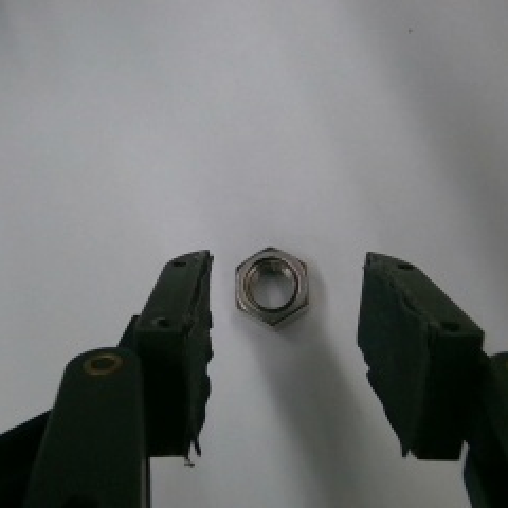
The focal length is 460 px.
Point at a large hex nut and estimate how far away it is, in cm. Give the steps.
Location: (274, 261)
Edges: (271, 248), (271, 324)
Size in the image = 324 - 248 = 76 px
Real size ≈ 2.1 cm
Distance = focal length × real size / size in the image = 460 × 2.1 / 76 = 12.7 cm
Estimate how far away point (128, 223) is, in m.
0.153
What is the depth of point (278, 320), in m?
0.128
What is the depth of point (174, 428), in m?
0.074
